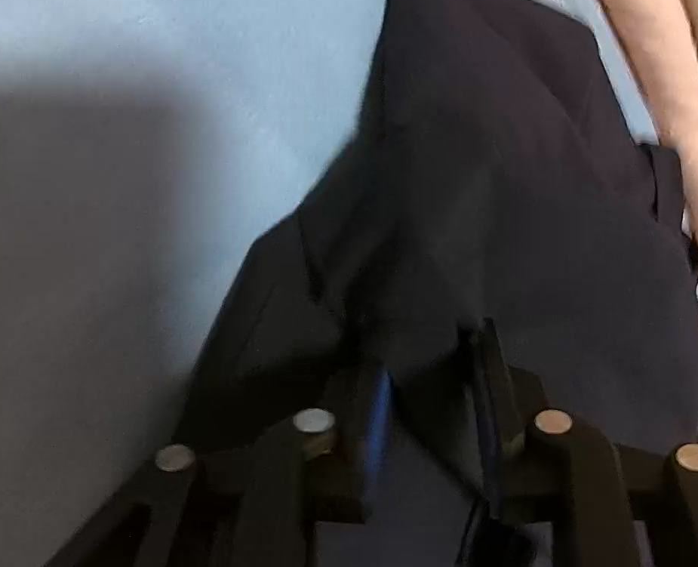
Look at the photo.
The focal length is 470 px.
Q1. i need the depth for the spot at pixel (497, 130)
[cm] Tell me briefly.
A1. Roughly 14 centimeters from the viewpoint.

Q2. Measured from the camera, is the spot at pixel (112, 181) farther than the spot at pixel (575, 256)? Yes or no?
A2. no

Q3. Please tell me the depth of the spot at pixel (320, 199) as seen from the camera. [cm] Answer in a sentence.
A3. That's 12 centimeters.

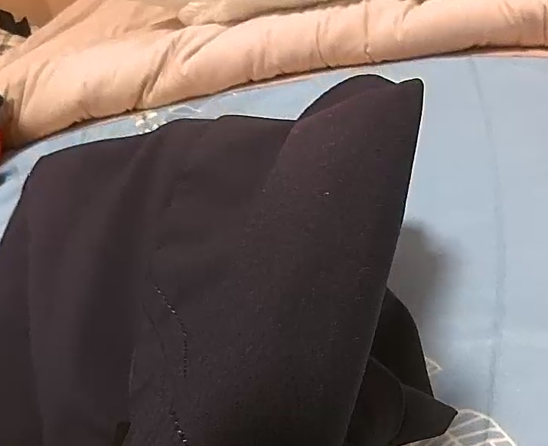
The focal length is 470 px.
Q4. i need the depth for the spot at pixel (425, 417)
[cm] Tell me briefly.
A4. Roughly 13 centimeters from the viewpoint.

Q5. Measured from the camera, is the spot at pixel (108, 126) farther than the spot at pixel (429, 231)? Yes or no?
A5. yes

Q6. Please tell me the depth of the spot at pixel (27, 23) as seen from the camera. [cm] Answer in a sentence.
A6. That's 104 centimeters.

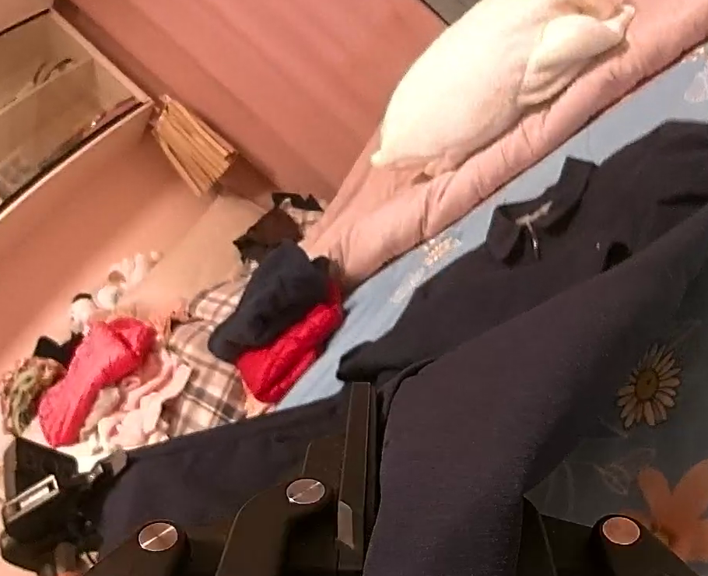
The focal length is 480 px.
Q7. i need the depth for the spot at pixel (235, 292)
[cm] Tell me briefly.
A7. Roughly 117 centimeters from the viewpoint.

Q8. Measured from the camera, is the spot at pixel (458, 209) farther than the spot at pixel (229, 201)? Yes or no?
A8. no

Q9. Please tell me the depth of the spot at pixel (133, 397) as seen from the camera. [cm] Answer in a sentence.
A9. That's 92 centimeters.

